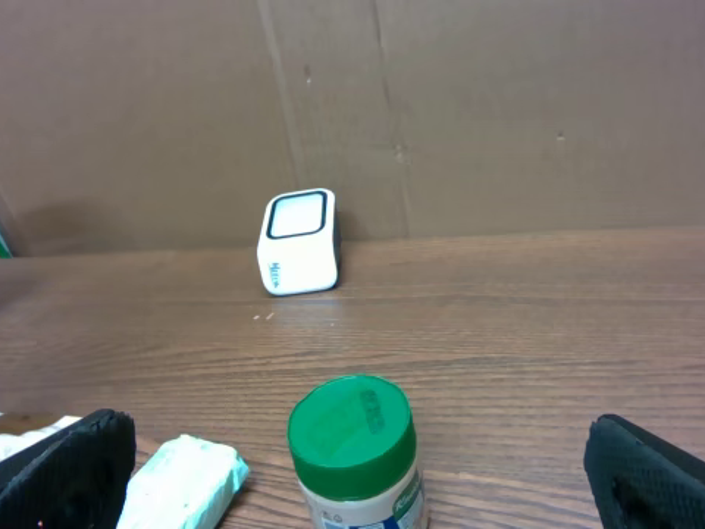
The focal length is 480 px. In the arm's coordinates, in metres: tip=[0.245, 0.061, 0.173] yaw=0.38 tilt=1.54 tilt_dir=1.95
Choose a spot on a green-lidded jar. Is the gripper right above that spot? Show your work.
Green-lidded jar: at (351, 425)
Going straight down, the gripper lands: below the picture
Gap right in the picture ≈ -0.023 m
Gap up in the picture ≈ 0.110 m
Picture right, in the arm's axes = (cos(yaw), sin(yaw)) = (cos(0.38), sin(0.38)) = (0.929, 0.371)
Picture up, in the arm's axes = (-sin(yaw), cos(yaw)) = (-0.371, 0.929)
Move = gap right × picture right + gap up × picture up = -0.023 × (0.929, 0.371) + 0.110 × (-0.371, 0.929) = (-0.062, 0.094) m
Target = tip + move = (0.245, 0.061) + (-0.062, 0.094) = (0.183, 0.155) m
Distance to move = √((-0.062)² + 0.094²) = 0.113 m
Lined up (within 0.02 m)? 0.113 ≥ 0.02, so no
